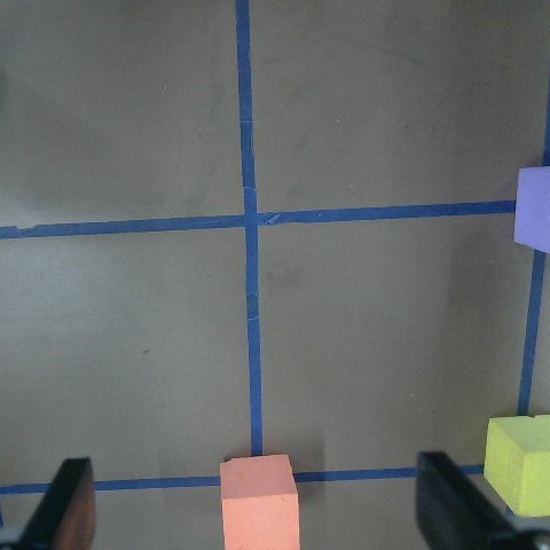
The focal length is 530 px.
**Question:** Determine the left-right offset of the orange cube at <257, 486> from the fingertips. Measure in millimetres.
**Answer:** Should be 25 millimetres right.

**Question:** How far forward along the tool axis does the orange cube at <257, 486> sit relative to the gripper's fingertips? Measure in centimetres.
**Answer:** Around 26.6 centimetres forward.

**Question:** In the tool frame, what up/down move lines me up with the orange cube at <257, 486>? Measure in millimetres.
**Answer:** Move the gripper 147 millimetres down.

